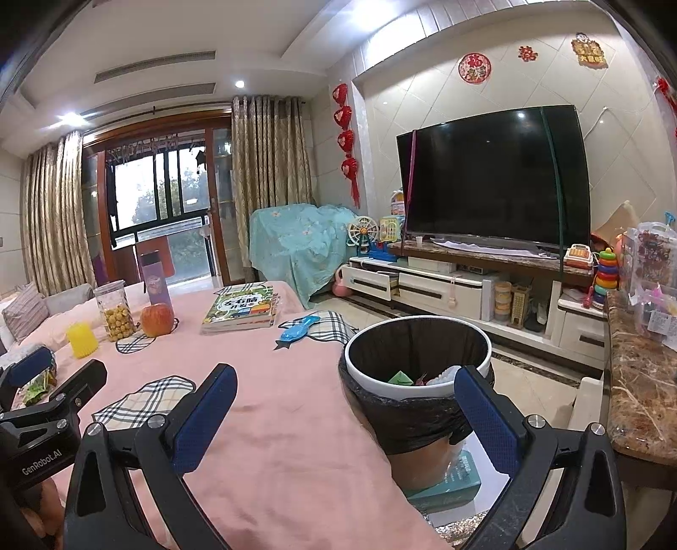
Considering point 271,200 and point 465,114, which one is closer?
point 465,114

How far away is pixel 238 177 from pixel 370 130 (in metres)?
1.394

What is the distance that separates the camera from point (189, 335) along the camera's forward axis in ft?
1.622

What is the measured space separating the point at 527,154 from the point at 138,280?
454.9 cm

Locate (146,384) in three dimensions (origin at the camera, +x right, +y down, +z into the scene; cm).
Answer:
(-32.2, 15.3, 31.5)

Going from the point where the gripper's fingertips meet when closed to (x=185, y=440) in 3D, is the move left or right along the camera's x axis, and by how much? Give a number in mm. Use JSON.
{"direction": "left", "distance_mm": 50}

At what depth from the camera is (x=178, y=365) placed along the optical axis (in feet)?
1.234

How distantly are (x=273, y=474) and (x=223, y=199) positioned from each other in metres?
2.924

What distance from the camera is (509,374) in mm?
913

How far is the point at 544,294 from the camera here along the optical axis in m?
1.075

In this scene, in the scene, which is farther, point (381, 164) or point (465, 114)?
point (381, 164)

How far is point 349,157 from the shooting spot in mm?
2106

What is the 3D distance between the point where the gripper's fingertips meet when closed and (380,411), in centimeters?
15.5

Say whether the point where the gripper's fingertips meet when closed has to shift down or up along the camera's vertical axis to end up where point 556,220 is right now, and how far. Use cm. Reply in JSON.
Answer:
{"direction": "up", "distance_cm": 36.2}

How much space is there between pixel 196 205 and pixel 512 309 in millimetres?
4167

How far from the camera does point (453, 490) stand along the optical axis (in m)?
0.309

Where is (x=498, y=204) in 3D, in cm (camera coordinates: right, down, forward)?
(80.5, -44.8, 113.9)

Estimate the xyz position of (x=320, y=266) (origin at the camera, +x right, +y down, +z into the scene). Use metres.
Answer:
(-0.182, -0.189, 2.010)

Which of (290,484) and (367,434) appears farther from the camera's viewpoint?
(367,434)

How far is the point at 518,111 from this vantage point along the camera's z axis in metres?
0.864

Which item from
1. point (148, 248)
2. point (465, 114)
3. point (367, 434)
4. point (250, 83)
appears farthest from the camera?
point (148, 248)

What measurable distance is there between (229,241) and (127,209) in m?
2.107

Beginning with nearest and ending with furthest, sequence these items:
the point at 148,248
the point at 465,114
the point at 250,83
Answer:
the point at 465,114
the point at 250,83
the point at 148,248

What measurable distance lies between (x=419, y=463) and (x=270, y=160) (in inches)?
114.53

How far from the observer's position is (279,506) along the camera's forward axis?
0.154 meters

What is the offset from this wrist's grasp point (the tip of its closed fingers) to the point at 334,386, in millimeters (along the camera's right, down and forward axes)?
(-13, 82, 177)

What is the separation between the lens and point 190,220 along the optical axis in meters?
3.437
